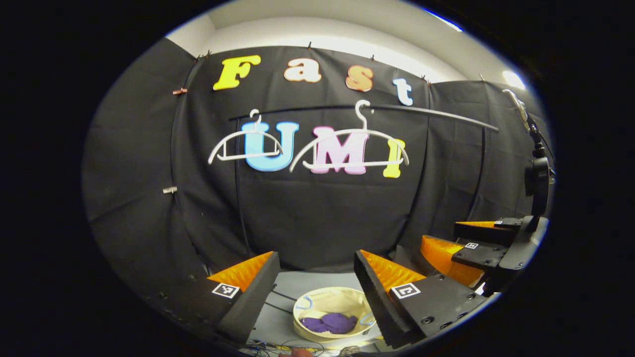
Question: In this picture, how far from the camera is pixel <302, 135>?
A. 43.7 cm
B. 87.4 cm
Answer: B

Question: At what distance from the camera does pixel <303, 78> appear?
A. 77.7 cm
B. 118.5 cm
Answer: A

Question: Let me know the depth of pixel <344, 91>.
A. 84.6 cm
B. 175.7 cm
C. 364.7 cm
Answer: A

Question: At what distance from the camera does pixel <280, 209> appear?
A. 40.0 cm
B. 95.4 cm
C. 61.8 cm
Answer: B

Question: Please report the distance between the lens and pixel <192, 123>.
A. 101.2 cm
B. 69.3 cm
C. 47.5 cm
Answer: B

Question: So how far away from us is pixel <257, 176> in this picture?
A. 88.4 cm
B. 136.4 cm
Answer: A

